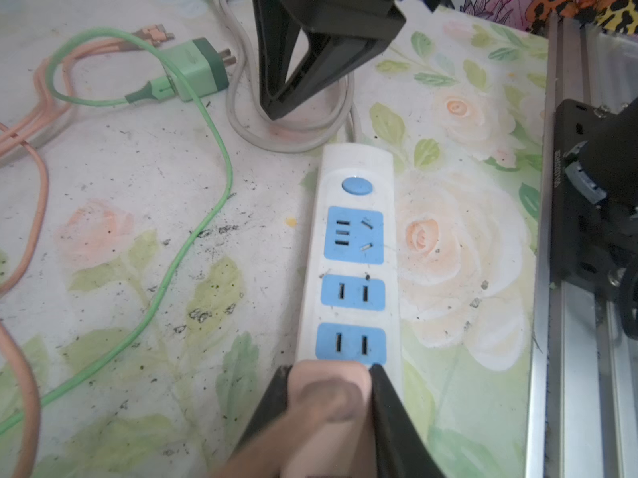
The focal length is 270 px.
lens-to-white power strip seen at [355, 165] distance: 18.2 cm.
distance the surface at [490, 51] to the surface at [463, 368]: 34.6 cm.
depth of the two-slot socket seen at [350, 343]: 12.6 cm.
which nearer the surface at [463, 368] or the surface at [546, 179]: The surface at [463, 368].
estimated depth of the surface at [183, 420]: 14.0 cm.
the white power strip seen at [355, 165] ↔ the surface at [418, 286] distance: 8.7 cm.
